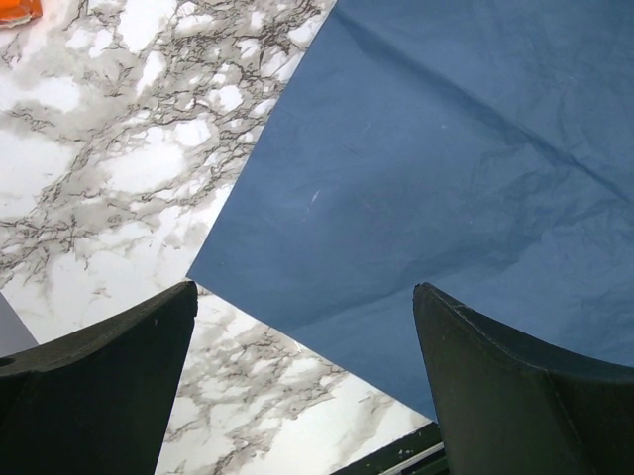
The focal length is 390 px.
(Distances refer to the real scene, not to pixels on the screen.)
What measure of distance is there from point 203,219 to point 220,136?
0.076 meters

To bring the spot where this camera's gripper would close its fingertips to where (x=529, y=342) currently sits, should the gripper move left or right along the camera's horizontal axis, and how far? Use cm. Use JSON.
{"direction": "right", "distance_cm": 5.4}

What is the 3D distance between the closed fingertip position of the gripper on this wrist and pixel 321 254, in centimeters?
20.6

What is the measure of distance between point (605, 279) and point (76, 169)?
49.3 cm

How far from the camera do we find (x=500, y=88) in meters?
0.326

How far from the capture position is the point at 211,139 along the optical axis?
0.344 meters

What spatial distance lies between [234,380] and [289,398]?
2.25 inches

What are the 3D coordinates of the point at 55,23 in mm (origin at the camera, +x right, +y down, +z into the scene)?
(-230, -191, 335)

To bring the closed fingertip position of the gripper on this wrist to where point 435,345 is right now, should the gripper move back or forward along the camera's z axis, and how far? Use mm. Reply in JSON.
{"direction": "back", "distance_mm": 26}

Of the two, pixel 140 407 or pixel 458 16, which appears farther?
pixel 458 16

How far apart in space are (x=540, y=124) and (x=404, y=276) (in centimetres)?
17.5

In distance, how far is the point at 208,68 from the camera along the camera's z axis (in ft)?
1.100

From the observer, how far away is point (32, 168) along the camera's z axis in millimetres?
355

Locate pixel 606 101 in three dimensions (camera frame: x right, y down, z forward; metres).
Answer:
(0.243, -0.119, 0.325)

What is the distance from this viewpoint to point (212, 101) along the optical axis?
0.339 meters

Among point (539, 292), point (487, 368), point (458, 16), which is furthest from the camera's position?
point (539, 292)

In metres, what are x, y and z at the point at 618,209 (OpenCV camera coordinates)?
(0.264, -0.029, 0.338)

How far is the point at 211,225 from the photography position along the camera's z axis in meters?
0.356

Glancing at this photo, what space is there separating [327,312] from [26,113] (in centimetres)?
32.9

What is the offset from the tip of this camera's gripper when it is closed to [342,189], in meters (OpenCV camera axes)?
(0.026, -0.066, 0.196)

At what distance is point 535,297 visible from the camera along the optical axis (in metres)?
0.353

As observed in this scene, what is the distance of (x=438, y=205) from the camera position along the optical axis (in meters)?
0.344

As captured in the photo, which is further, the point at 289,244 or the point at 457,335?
the point at 289,244

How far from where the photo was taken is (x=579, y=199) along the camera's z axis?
0.338 metres

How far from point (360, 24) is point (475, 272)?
0.780ft

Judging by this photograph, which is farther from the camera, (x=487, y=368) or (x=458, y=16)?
(x=458, y=16)

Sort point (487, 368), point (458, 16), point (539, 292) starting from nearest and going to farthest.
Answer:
point (487, 368) → point (458, 16) → point (539, 292)
